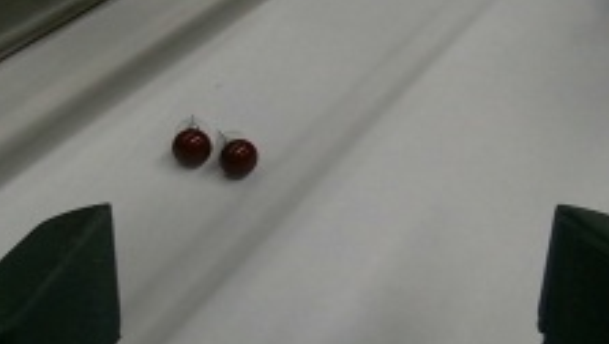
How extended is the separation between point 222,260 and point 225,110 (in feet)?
0.19

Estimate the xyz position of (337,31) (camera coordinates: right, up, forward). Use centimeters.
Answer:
(1.2, 5.4, 23.2)

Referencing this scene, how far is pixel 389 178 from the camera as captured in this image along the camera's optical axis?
18.9 centimetres

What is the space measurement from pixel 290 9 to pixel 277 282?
0.12 m

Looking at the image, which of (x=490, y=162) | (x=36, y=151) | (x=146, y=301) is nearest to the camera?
(x=146, y=301)

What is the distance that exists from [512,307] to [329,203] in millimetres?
60

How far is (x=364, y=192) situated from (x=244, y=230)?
1.57 inches

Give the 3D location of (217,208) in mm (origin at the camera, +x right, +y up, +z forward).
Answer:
(-26, -11, 174)

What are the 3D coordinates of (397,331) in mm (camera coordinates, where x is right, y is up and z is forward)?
(25, -43, 157)

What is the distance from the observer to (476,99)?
21.7 centimetres

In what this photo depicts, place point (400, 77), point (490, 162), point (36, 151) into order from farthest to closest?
point (400, 77) > point (490, 162) > point (36, 151)

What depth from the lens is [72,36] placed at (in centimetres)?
21.2

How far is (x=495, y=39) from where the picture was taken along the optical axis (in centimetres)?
24.0

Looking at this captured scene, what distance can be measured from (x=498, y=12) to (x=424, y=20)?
1.32 inches

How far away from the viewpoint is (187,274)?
0.523ft

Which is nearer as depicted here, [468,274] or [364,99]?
[468,274]

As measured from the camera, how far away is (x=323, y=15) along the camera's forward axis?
0.24 metres

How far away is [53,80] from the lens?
0.20 meters

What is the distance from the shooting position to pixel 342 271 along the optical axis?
16.6cm

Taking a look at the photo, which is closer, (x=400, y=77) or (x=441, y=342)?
(x=441, y=342)

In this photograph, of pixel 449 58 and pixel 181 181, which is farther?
pixel 449 58

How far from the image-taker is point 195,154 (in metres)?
0.18

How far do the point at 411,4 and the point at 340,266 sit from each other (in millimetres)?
129
